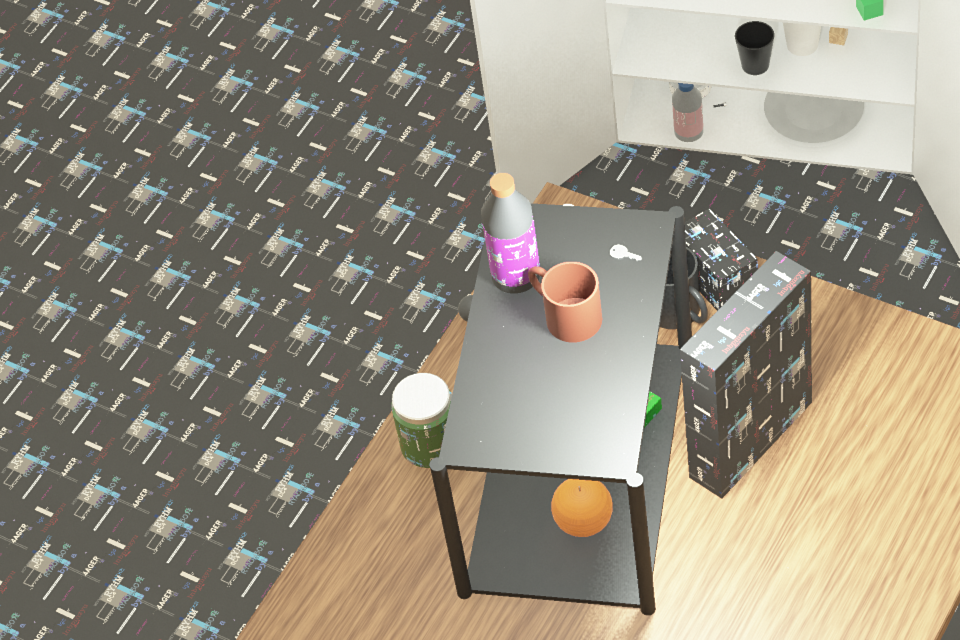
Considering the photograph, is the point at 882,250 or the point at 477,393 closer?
the point at 477,393

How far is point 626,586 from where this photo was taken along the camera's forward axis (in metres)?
3.417

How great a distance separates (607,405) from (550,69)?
1700 millimetres

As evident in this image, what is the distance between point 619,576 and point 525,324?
0.373 metres

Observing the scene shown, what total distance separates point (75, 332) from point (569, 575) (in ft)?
5.990

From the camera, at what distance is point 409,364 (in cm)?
485.9

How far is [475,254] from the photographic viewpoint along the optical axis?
16.420 ft

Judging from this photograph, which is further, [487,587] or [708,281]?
[708,281]

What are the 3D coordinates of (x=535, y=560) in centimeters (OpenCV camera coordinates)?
(7.4, 32.3, 345.7)

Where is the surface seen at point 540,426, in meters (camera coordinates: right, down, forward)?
(0.076, 0.133, 3.225)

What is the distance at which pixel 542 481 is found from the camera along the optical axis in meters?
3.533

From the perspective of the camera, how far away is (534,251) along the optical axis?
130.70 inches

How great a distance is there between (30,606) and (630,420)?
69.39 inches

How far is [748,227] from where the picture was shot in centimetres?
497.4

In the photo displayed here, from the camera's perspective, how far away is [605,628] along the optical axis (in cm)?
339.3

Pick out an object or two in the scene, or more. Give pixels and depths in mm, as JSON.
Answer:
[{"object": "box", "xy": [748, 374], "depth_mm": 3353}, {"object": "jar", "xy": [421, 416], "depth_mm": 3486}]

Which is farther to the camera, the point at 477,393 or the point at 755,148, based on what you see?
the point at 755,148

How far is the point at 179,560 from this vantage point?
4645 millimetres
